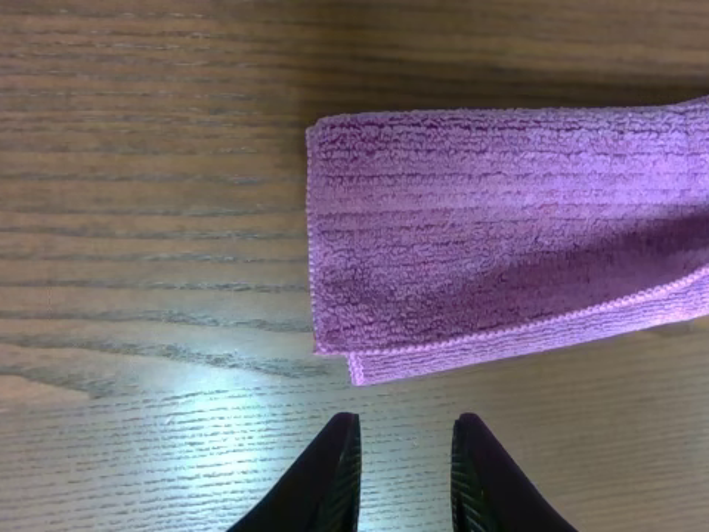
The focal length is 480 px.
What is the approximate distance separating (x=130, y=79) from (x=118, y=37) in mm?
14

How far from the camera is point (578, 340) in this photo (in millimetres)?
204

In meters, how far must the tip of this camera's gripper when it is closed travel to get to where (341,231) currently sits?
0.096

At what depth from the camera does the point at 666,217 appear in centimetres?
18.7

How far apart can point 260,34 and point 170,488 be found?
0.187 m

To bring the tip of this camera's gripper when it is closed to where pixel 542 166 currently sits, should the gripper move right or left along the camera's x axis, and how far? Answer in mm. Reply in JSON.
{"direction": "right", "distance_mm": 62}

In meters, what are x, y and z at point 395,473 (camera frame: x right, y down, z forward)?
(0.019, 0.095, 0.217)

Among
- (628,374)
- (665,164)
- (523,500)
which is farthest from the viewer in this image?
(628,374)

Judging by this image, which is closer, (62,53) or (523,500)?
(523,500)

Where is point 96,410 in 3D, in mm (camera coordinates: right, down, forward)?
(-102, 57, 201)

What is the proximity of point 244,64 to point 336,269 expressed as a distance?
0.084 m

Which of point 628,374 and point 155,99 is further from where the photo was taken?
point 628,374

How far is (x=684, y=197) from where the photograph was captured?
186mm

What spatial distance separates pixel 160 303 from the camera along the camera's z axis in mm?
196

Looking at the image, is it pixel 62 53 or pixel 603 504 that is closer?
pixel 62 53

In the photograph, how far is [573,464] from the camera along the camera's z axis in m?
0.225

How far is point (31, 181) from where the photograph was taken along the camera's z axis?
185 millimetres

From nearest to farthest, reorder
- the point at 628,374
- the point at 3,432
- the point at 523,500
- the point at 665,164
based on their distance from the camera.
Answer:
the point at 523,500 → the point at 665,164 → the point at 3,432 → the point at 628,374

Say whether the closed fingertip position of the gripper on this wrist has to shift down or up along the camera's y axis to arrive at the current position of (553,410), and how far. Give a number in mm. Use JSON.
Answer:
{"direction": "down", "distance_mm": 35}

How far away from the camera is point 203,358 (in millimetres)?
201

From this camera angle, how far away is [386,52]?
0.187 metres

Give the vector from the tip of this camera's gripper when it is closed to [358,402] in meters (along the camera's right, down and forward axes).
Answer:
(-0.007, 0.026, 0.115)

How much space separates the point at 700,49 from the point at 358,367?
0.204 m

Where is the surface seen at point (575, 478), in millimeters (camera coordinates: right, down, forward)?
(109, 105, 226)

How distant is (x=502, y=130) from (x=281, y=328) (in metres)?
0.117

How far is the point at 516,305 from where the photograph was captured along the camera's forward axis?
185mm

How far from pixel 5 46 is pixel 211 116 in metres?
0.070
